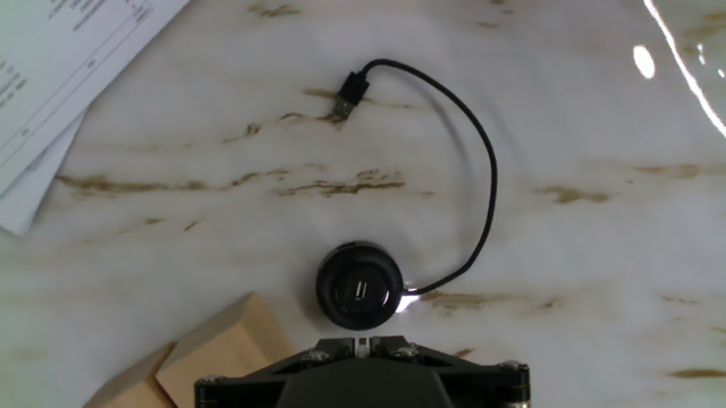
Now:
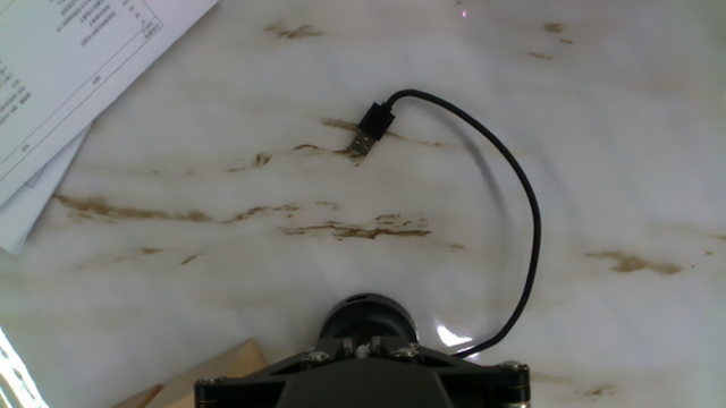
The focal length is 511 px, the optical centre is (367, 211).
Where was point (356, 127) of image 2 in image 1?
[336, 95]
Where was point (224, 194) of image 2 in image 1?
[219, 163]
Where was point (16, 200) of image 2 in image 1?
[18, 183]
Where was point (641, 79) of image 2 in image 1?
[569, 41]
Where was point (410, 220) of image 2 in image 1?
[387, 174]
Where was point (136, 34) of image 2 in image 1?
[128, 18]
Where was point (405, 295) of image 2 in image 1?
[387, 239]
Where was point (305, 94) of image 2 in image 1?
[287, 68]
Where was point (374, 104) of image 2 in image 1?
[351, 74]
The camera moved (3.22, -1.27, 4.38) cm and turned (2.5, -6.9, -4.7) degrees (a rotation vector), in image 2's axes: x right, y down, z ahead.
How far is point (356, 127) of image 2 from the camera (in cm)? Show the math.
In image 1: (336, 95)
Lens distortion: small
Corrected for the turn = (336, 95) rotated by (-2.5, 6.9, 4.7) degrees = (406, 119)
Disparity in x = 406 − 356 = 50 px
Pixels from centre = 406 − 367 = 39 px
Depth = (focal length × move right − pixels from centre × move ahead) ÷ disparity = (511 × 3.22 − 39 × 4.38) ÷ 50 = (1645.42 − 170.82) ÷ 50 = 1474.6 ÷ 50 = 29.5 cm
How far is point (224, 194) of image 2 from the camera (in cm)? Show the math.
In image 1: (219, 163)
Lens distortion: small
Corrected for the turn = (219, 163) rotated by (-2.5, 6.9, 4.7) degrees = (287, 177)
Disparity in x = 287 − 224 = 63 px
Pixels from centre = 287 − 367 = -80 px
Depth = (focal length × move right − pixels from centre × move ahead) ÷ disparity = (511 × 3.22 − (-80) × 4.38) ÷ 63 = (1645.42 − (-350.4)) ÷ 63 = 1995.82 ÷ 63 = 31.7 cm
